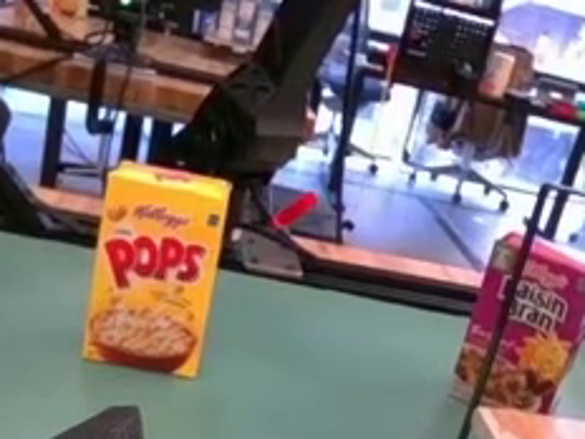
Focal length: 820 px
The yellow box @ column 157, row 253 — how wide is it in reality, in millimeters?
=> 78 millimeters
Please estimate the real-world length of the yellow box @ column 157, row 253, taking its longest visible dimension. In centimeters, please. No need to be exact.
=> 14 centimeters
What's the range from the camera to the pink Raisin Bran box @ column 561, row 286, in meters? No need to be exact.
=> 0.58 meters
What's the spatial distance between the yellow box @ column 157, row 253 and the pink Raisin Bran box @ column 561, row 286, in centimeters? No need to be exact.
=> 28 centimeters
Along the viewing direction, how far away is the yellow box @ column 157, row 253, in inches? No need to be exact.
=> 21 inches
